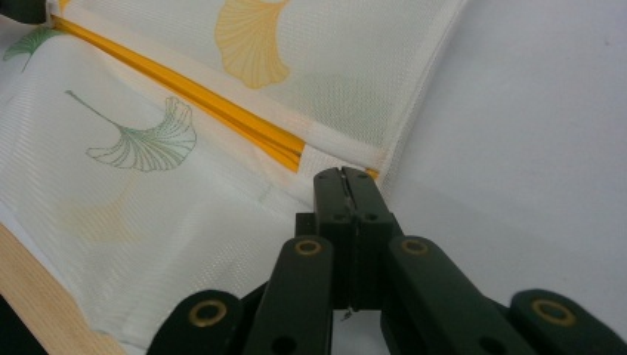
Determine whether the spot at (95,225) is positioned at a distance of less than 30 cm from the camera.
yes
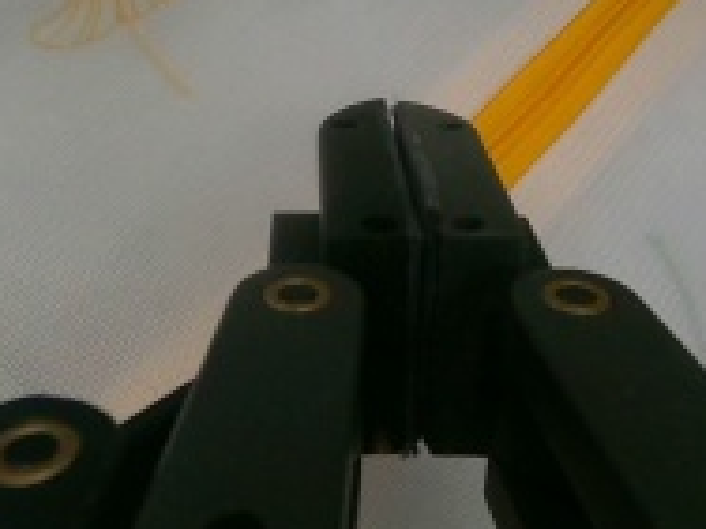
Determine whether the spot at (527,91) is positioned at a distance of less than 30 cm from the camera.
yes
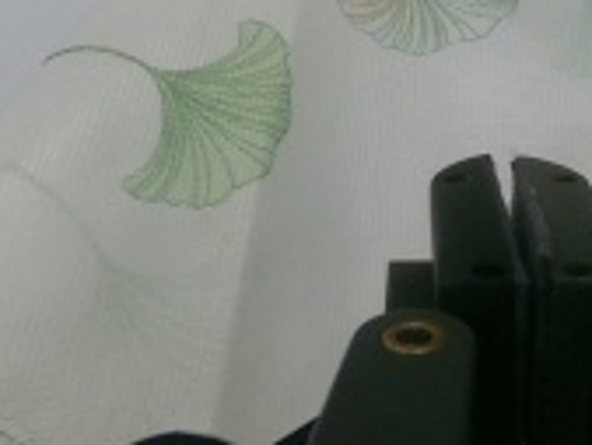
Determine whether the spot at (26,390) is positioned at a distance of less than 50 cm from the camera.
yes
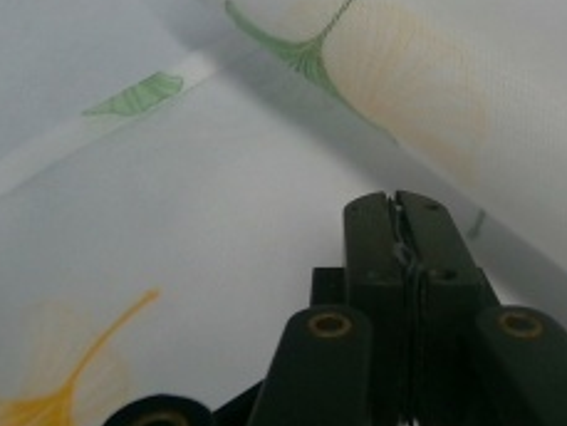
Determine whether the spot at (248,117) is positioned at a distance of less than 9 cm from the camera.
no
